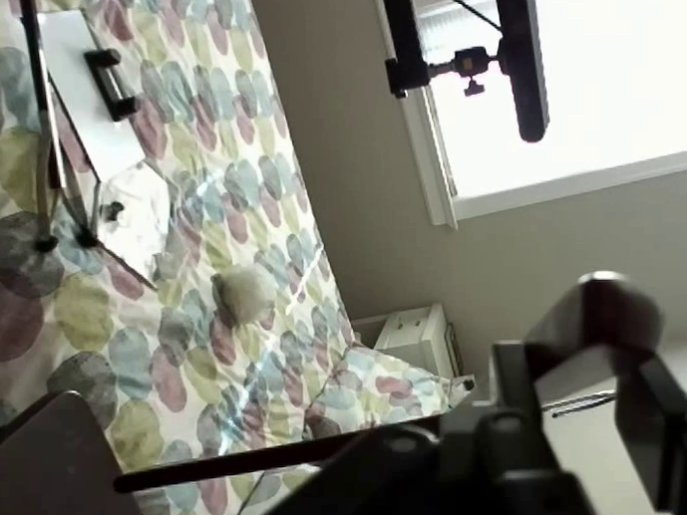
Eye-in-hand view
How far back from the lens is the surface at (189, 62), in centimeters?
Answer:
around 215.5 cm
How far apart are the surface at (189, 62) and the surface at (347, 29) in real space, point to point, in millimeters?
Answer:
around 1358 mm
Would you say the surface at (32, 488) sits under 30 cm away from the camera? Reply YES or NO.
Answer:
NO
